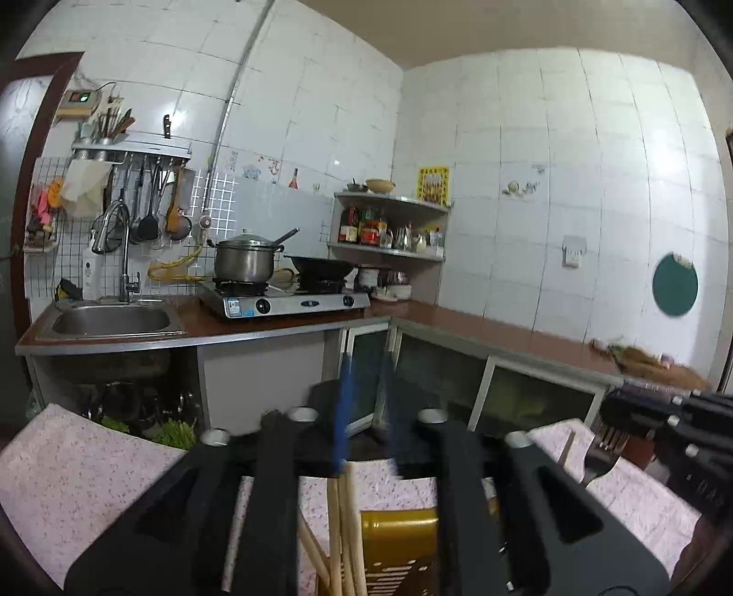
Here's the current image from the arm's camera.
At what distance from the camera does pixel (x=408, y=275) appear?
About 1.98 m
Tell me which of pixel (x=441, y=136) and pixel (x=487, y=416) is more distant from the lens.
Pixel (x=441, y=136)
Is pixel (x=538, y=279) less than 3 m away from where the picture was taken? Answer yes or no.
Yes
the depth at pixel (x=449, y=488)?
About 0.05 m
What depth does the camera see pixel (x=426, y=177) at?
About 1.89 m
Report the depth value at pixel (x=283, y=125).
About 1.35 m
